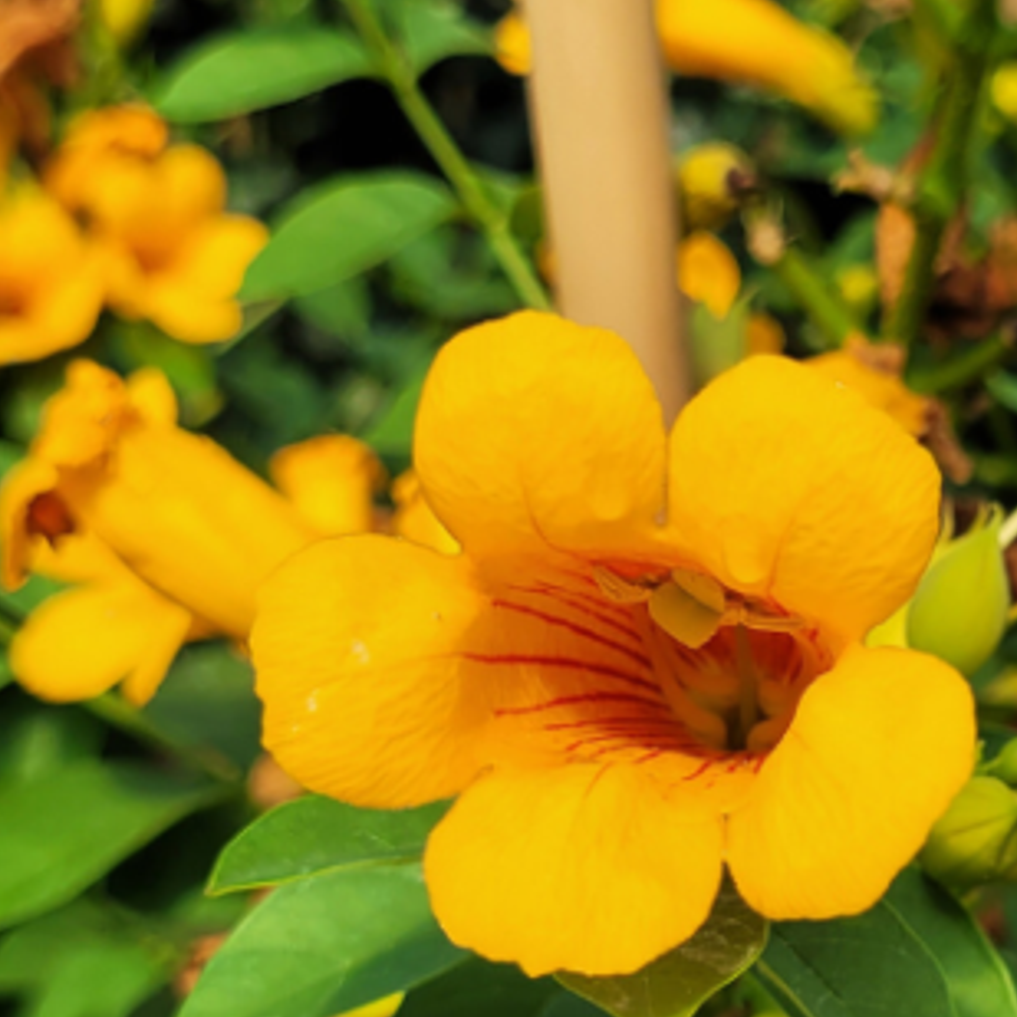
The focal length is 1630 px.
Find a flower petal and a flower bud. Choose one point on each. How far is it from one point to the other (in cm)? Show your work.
Flower petal: pixel (574, 870), depth ≈ 10.7 cm
Flower bud: pixel (962, 600), depth ≈ 13.9 cm
Difference in the image plane ≈ 3.6 cm
Depth difference = 13.9 − 10.7 = 3.2 cm
Total distance = √(difference in the image plane² + depth difference²) = √(3.6² + 3.2²) = 4.8 cm
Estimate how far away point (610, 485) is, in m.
0.11
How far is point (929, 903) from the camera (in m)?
0.14
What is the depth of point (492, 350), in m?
0.11
